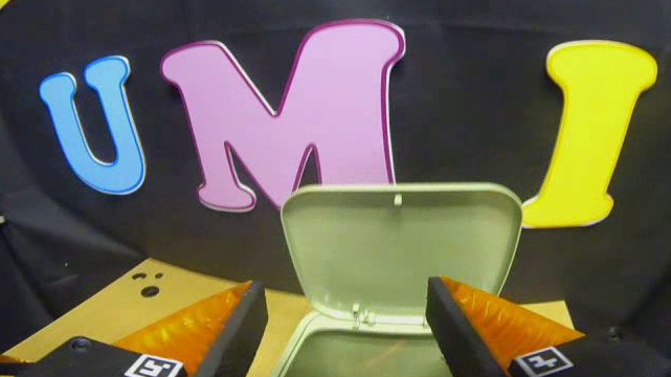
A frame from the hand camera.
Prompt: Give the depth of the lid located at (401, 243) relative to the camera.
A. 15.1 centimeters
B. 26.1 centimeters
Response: B. 26.1 centimeters

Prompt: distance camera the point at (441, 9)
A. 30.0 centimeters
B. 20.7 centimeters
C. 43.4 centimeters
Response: A. 30.0 centimeters

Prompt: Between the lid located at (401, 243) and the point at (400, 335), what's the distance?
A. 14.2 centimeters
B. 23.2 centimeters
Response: A. 14.2 centimeters

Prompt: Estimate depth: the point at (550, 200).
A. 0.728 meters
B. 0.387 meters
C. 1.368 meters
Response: B. 0.387 meters

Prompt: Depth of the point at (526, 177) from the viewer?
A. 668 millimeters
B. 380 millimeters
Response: B. 380 millimeters

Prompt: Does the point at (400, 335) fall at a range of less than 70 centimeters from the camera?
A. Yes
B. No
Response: A. Yes

